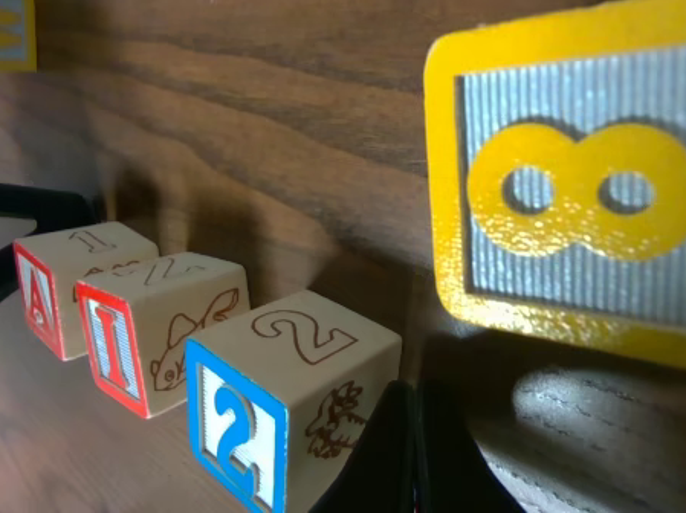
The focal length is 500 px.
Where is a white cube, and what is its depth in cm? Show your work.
Position in the image: (295, 362)
Endpoints: (220, 478), (328, 299)
Apparent size = √((328 - 220)² + (478 - 299)²) = 209 px
True size ≈ 3.9 cm
Distance = focal length × true size / apparent size = 500 × 3.9 / 209 = 9.3 cm
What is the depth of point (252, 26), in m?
0.107
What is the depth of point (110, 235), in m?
0.153
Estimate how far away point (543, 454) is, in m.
0.085
